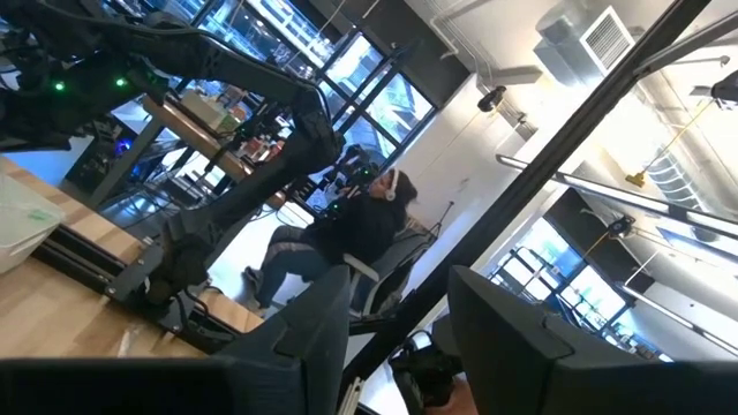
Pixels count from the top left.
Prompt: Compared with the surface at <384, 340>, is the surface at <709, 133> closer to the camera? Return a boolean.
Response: false

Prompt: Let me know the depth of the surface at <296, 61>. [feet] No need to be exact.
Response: It's about 14 ft away.

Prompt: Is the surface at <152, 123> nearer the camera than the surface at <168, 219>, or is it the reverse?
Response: The surface at <168, 219>.

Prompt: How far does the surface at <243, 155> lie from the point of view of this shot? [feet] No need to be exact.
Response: 6 ft, roughly.

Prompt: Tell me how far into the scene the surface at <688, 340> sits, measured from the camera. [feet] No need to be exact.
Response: Approximately 14 ft.

